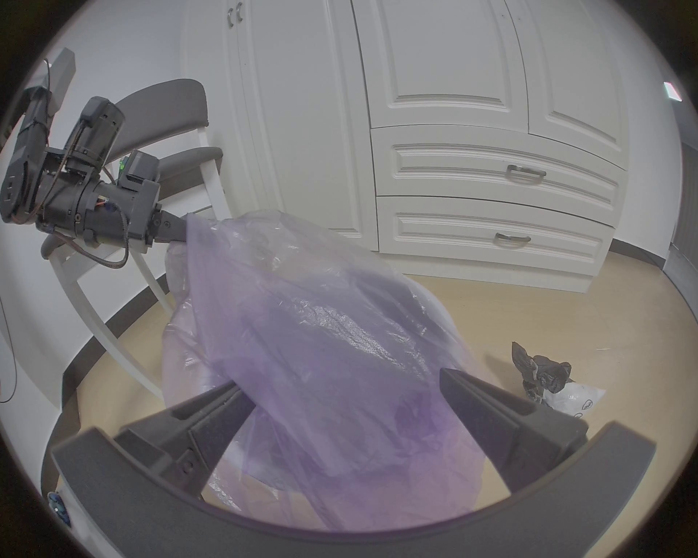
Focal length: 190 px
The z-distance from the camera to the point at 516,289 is 48.2 cm.
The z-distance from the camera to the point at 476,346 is 36.4 cm.
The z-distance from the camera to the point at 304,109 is 40.9 cm.
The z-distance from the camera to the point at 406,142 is 39.2 cm.
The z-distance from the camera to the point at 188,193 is 22.1 cm.
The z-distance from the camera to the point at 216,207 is 25.7 cm.
